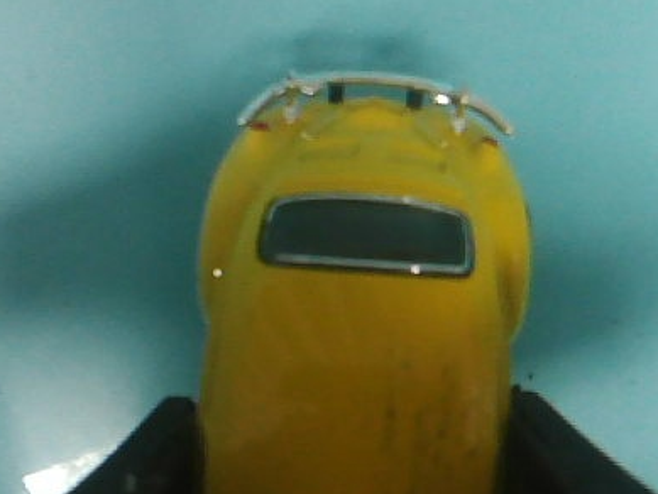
The depth of the spot at pixel 53,198 is 14.8 cm.
The spot at pixel 366,46 has a depth from the camera of 14.9 cm.
From the lens, the spot at pixel 257,283 is about 10.7 cm away.
The spot at pixel 168,406 lies at a distance from the spot at pixel 647,66 of about 10.5 cm.
The camera sees the spot at pixel 70,102 at a depth of 14.6 cm.
The camera is separated from the spot at pixel 647,66 by 15.2 cm.
The distance separating the spot at pixel 70,102 and the spot at pixel 53,198 is roughly 1.7 cm.
